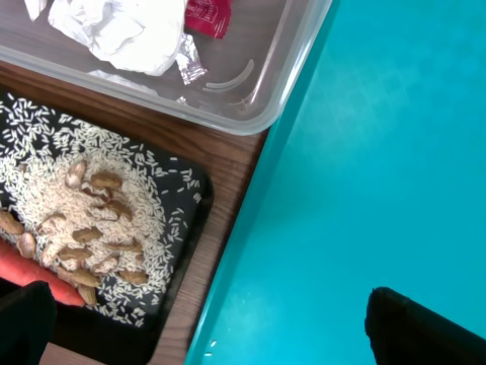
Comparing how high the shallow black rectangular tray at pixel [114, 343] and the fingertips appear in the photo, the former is lower.
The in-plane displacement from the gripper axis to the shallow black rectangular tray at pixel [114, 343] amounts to 9 centimeters to the left and 19 centimeters down.
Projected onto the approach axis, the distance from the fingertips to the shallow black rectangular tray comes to 13 centimeters.
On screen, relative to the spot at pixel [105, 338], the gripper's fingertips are higher.
